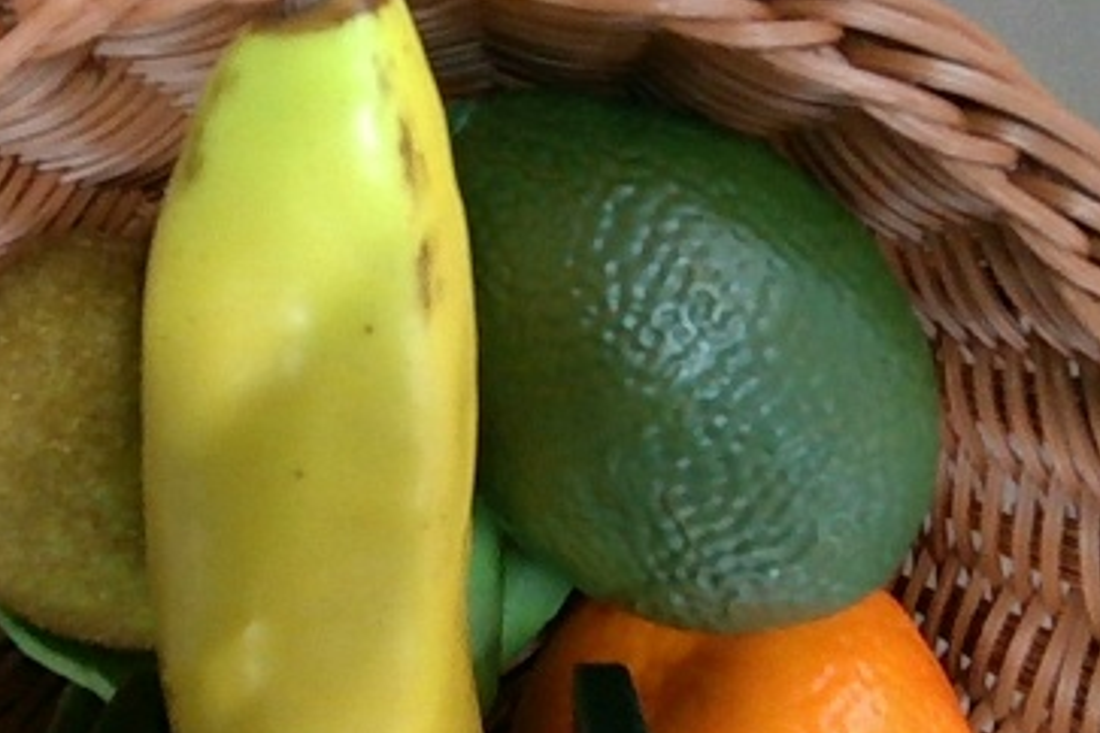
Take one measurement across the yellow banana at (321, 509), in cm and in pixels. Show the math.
Actual size ~ 3.5 cm
Opposite edges: (146, 536), (470, 487)
Size in the image = sqrt((470 - 146)**2 + (536 - 487)**2) = 328 px
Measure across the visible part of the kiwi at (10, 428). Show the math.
Actual size ~ 4.9 cm
Opposite edges: (6, 257), (15, 611)
Size in the image = sqrt((15 - 6)**2 + (611 - 257)**2) = 354 px
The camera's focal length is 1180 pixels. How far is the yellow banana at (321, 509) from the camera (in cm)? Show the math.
Distance = focal length * actual size / size in the image = 1180 * 3.5 / 328 = 12.6 cm
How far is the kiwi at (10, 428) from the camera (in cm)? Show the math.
Distance = focal length * actual size / size in the image = 1180 * 4.9 / 354 = 16.3 cm
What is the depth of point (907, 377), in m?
0.147
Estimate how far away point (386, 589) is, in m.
0.122
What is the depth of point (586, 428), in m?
0.140
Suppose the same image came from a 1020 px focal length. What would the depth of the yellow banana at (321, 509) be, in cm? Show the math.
Distance = focal length * actual size / size in the image = 1020 * 3.5 / 328 = 10.9 cm
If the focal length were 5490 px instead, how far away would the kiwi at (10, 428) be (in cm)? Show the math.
Distance = focal length * actual size / size in the image = 5490 * 4.9 / 354 = 76.0 cm
